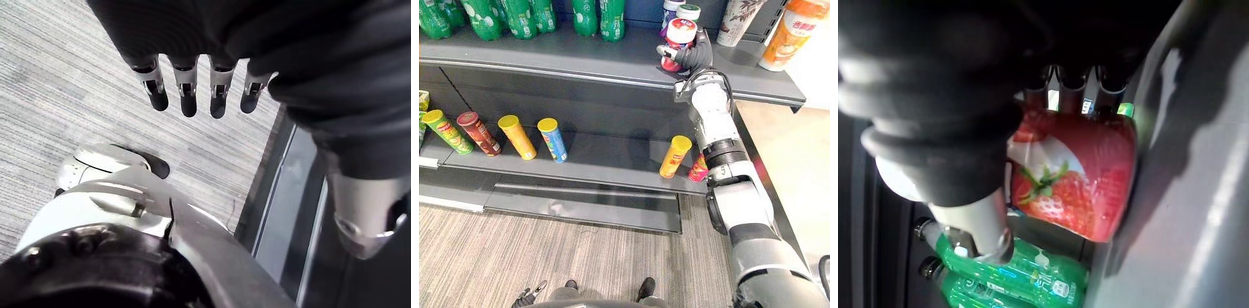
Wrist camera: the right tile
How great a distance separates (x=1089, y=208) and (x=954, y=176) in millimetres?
64

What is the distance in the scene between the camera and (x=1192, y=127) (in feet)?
0.23

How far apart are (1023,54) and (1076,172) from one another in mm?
56

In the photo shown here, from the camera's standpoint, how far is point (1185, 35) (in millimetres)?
99

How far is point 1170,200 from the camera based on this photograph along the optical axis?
0.07m

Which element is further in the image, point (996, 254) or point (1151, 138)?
point (1151, 138)

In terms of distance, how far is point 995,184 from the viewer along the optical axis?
0.228 feet

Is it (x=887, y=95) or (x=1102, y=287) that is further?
(x=1102, y=287)

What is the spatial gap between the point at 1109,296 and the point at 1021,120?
133 millimetres

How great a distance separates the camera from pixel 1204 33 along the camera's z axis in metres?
0.08

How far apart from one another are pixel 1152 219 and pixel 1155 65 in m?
0.14

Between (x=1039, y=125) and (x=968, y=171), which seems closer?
(x=968, y=171)

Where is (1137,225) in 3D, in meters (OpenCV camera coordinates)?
(0.053, 0.034, 0.105)

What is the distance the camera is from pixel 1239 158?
0.144ft

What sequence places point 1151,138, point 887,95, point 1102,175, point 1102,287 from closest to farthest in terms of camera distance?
point 887,95, point 1102,175, point 1151,138, point 1102,287

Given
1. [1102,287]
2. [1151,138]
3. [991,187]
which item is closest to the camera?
[991,187]

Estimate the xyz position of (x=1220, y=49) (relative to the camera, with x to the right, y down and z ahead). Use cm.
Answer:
(5.9, -3.6, 6.1)

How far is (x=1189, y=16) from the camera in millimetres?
99

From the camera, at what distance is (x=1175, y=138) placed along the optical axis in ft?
0.27

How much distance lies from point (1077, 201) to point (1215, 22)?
0.283ft

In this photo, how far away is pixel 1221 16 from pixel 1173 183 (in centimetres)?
6.1

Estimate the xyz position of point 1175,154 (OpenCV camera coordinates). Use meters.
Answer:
(0.055, -0.003, 0.079)

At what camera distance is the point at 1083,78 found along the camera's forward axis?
0.366 feet
